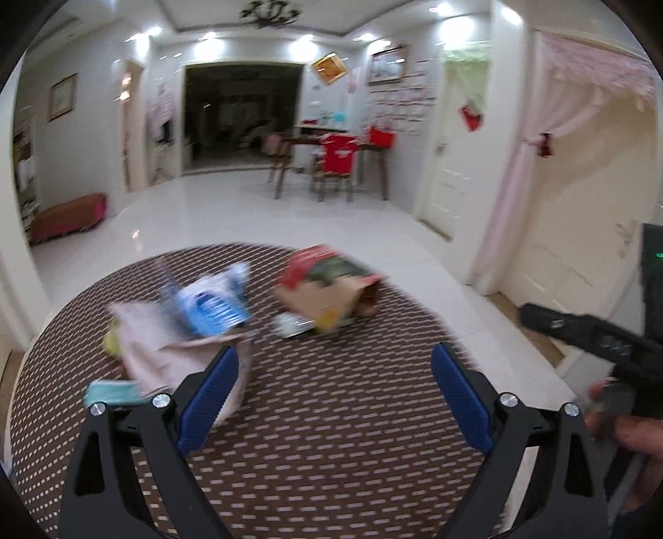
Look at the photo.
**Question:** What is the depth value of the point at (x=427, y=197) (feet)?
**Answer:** 9.2

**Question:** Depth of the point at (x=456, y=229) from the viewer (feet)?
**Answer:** 6.0

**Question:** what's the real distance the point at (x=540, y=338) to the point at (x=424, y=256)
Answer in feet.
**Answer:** 4.0

